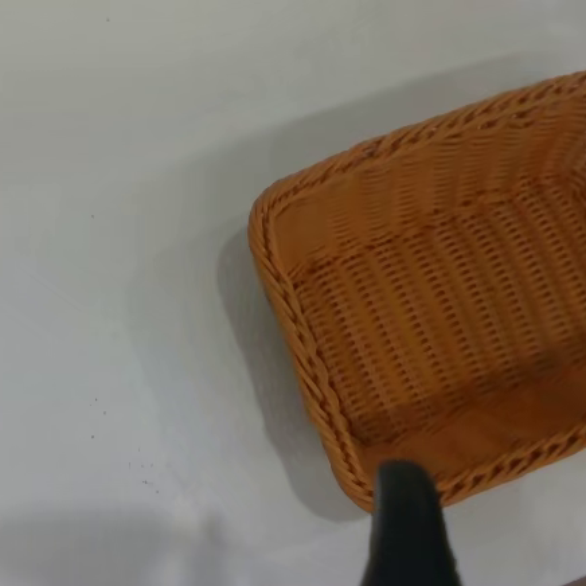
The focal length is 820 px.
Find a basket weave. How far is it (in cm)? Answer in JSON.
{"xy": [477, 272], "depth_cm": 56.3}
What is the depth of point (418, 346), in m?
0.544
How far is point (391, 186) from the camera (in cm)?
52.0
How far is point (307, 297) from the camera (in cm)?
54.0
